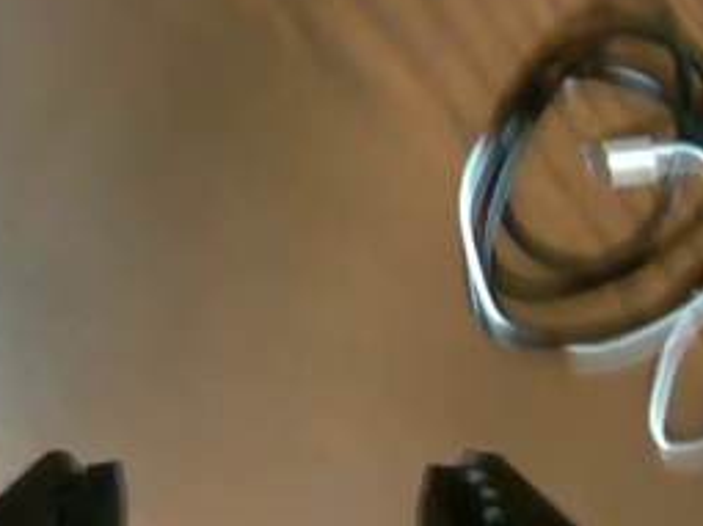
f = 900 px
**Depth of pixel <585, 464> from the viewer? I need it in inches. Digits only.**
15.9

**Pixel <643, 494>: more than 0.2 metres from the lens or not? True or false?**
true

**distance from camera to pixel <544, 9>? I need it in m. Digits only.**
0.294

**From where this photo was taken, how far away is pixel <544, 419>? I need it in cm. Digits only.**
38.2

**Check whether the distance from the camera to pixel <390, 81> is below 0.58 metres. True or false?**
true

